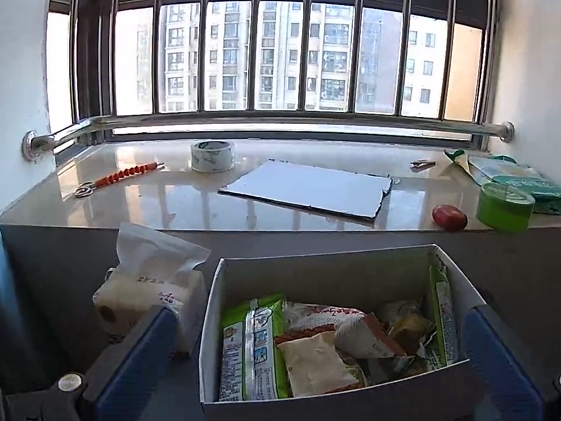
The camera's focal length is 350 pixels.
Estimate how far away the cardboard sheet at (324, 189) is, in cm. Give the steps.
Actual size ≈ 26.9 cm
Edges: (240, 177), (382, 198)
Apparent size = √((382 - 240)² + (198 - 177)²) = 144 px
Depth = focal length · actual size / apparent size = 350 · 26.9 / 144 = 65.4 cm
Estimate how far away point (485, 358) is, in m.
0.09
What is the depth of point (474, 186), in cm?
70.8
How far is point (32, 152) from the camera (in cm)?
54.7
